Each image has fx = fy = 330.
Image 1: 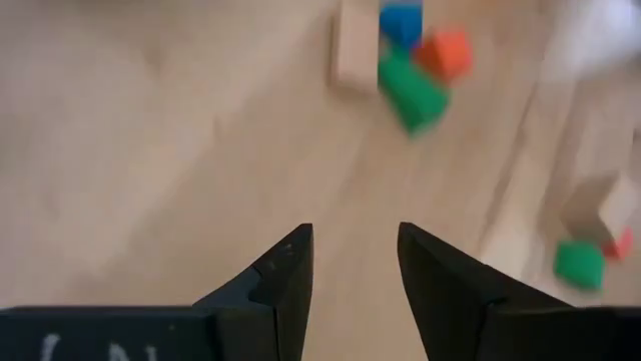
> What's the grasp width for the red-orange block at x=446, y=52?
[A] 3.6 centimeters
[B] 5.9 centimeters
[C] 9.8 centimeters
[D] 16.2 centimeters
[A] 3.6 centimeters
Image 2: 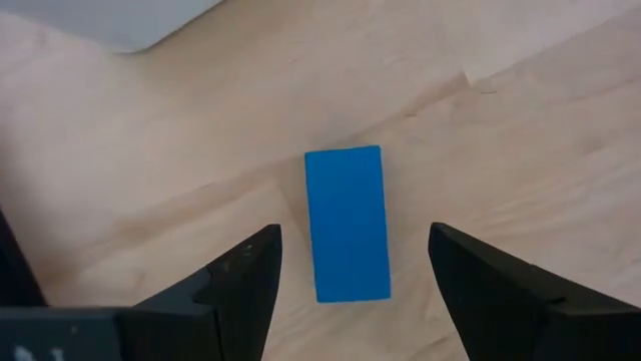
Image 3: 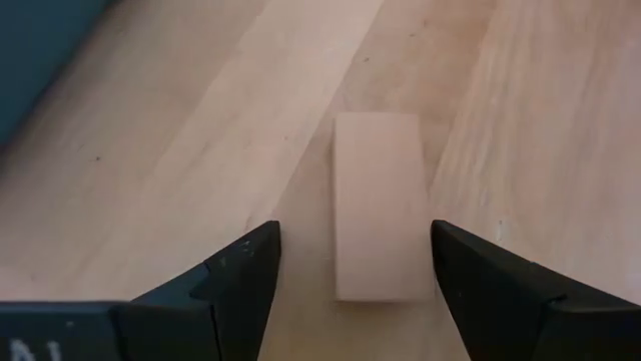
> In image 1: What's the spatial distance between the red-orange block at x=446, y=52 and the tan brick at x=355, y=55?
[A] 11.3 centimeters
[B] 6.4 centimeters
[B] 6.4 centimeters
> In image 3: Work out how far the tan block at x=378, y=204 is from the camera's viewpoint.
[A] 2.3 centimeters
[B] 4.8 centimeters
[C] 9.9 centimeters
[C] 9.9 centimeters
